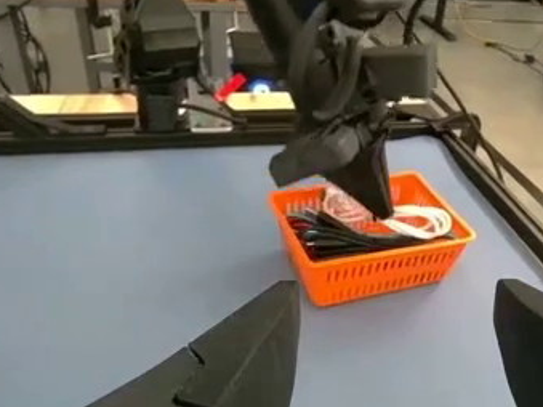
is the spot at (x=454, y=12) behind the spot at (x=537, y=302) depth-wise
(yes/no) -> Yes
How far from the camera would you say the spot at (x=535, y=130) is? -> About 2.61 meters
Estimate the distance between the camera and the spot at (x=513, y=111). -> About 2.83 meters
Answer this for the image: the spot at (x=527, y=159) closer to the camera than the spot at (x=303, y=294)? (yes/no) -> No
